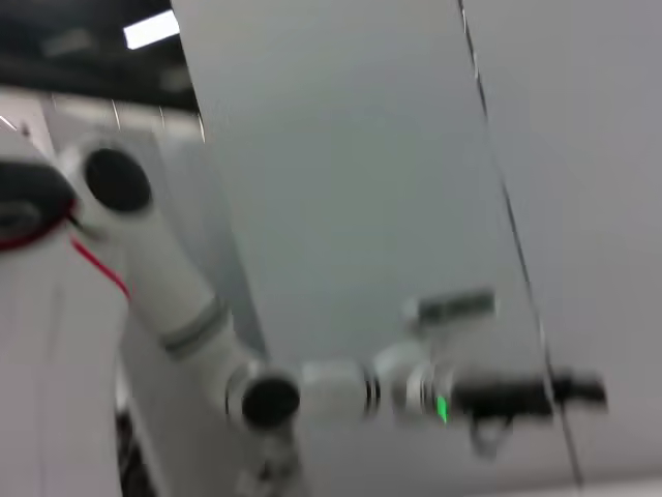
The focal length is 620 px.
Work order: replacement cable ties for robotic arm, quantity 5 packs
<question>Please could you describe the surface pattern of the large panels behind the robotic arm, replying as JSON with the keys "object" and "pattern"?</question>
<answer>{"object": "large panels", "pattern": "plain pale grey"}</answer>
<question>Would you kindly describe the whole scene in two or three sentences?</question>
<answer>A white jointed robotic arm reaches across the lower part of a tilted, blurred view, with a black attachment at its end and a small green glow near its wrist. Behind it are plain pale grey panels with a thin dark line running down between them. At the upper left there is a dark area with a bright white light, and a red cable-like strand is visible at the left.</answer>
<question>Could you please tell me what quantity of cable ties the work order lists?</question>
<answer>The work order lists 5 packs of cable ties.</answer>
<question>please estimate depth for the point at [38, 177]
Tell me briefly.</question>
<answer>33.0cm or so.</answer>
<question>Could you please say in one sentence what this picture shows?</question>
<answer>A blurry, tilted view shows a white robotic arm with dark round joint covers and a black attachment at its end, in front of pale grey panels.</answer>
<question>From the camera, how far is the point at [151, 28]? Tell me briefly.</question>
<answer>Roughly 370.6cm from the viewpoint.</answer>
